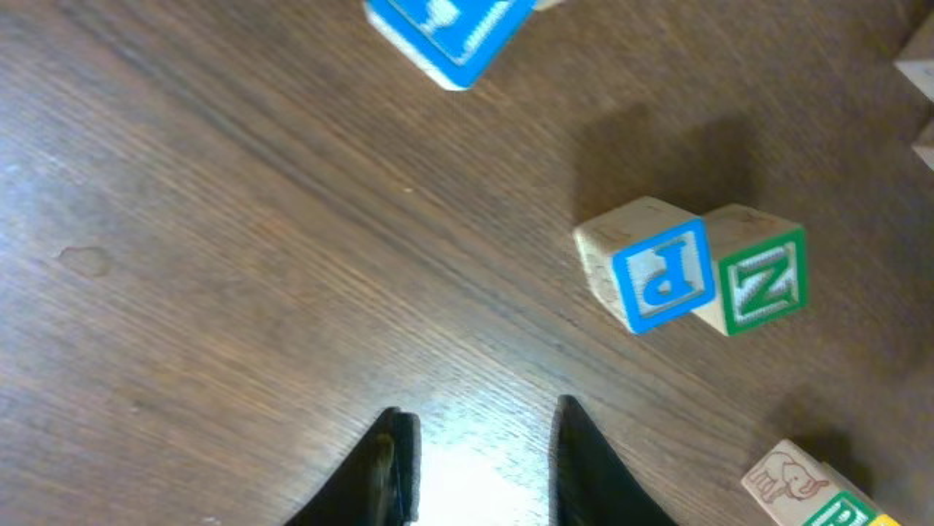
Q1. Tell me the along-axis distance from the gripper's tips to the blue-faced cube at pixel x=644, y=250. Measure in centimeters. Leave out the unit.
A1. 5.6

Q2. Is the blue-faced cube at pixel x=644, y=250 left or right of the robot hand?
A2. right

